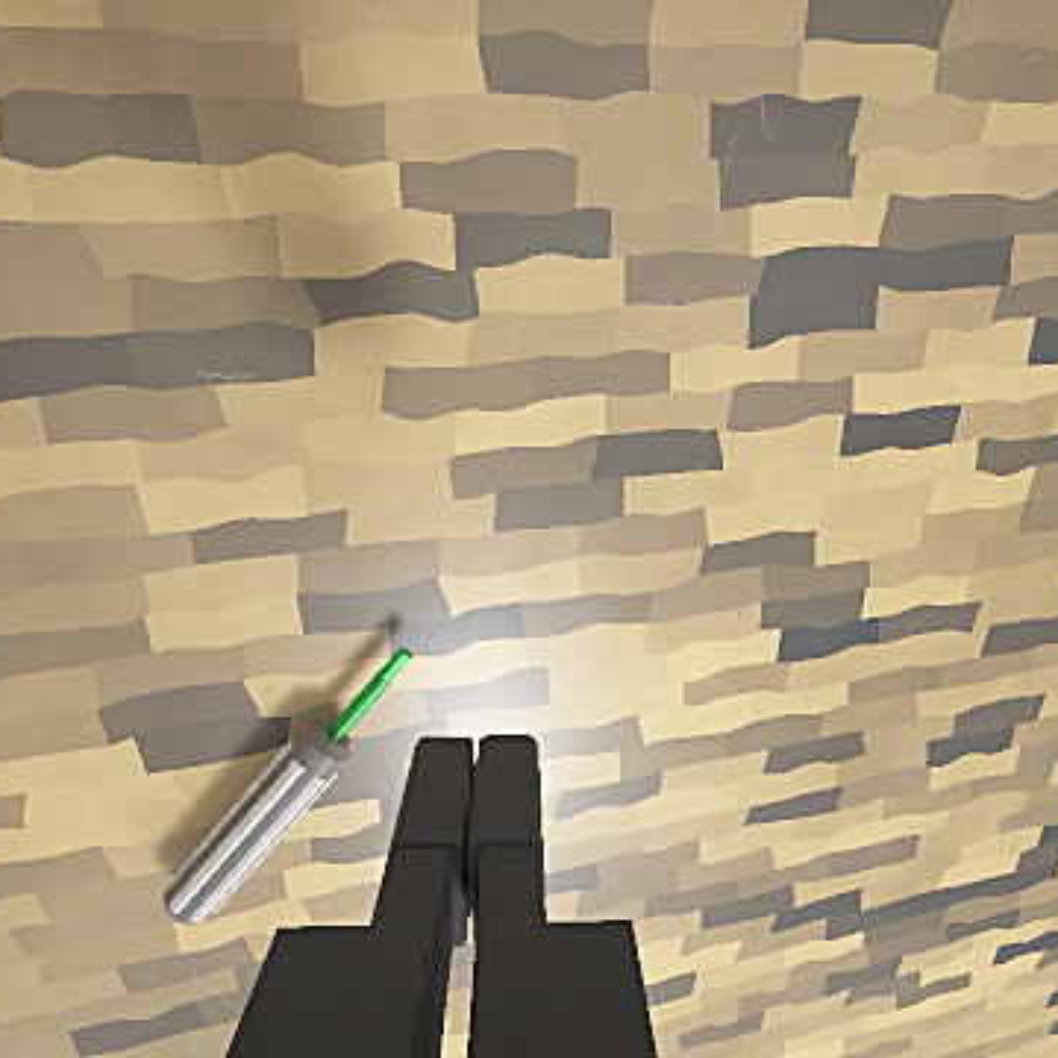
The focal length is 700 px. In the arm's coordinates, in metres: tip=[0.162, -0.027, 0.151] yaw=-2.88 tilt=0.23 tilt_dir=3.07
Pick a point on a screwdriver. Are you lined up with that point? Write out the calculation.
Screwdriver: at (268, 806)
Spot straight below the gripper: (433, 591)
Error right in the picture ≈ -0.054 m
Error up in the picture ≈ -0.057 m
Picture right, in the arm's axes = (cos(yaw), sin(yaw)) = (cos(-2.88), sin(-2.88)) = (-0.966, -0.259)
Picture up, in the arm's axes = (-sin(yaw), cos(yaw)) = (0.259, -0.966)
Move = error right · picture right + error up · picture up = -0.054 · (-0.966, -0.259) + (-0.057) · (0.259, -0.966) = (0.037, 0.069) m
Target = tip + move = (0.162, -0.027) + (0.037, 0.069) = (0.199, 0.042) m
Length of the move = √(0.037² + 0.069²) = 0.078 m
Lined up (within 0.02 m)? 0.078 ≥ 0.02, so no
